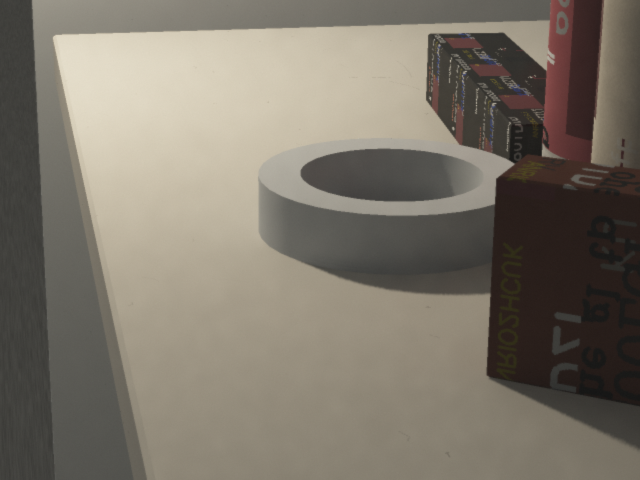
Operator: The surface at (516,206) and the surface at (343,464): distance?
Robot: Approximately 4.0 inches.
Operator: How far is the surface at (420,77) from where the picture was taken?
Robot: Approximately 36.3 inches.
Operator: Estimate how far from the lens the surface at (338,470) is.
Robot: Approximately 17.9 inches.
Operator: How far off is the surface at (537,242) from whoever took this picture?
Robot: Approximately 19.6 inches.
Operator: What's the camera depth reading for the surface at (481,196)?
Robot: Approximately 24.6 inches.
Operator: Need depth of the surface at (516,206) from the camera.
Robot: Approximately 19.5 inches.
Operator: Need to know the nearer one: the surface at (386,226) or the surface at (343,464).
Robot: The surface at (343,464).
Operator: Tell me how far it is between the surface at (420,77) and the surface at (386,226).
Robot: Approximately 13.1 inches.
